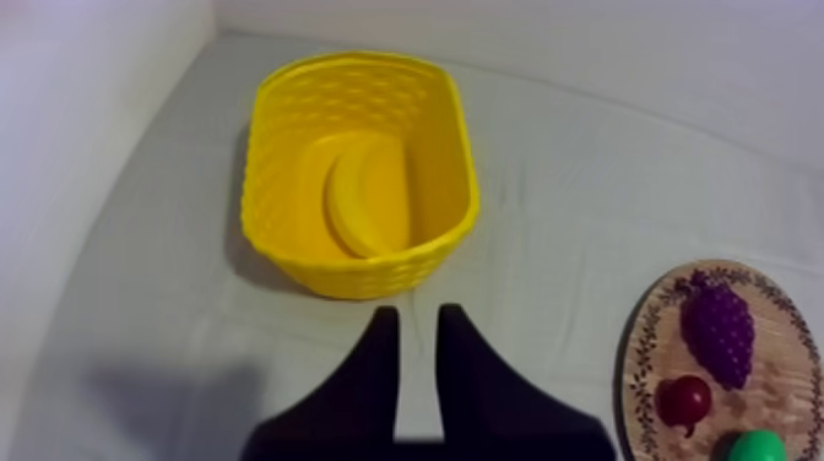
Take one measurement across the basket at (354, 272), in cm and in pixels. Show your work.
Real size ≈ 19.7 cm
Opposite edges: (244, 175), (475, 175)
Size in the image = 475 − 244 = 231 px
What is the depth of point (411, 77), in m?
0.477
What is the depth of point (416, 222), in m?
0.500
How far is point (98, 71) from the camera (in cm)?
42.5
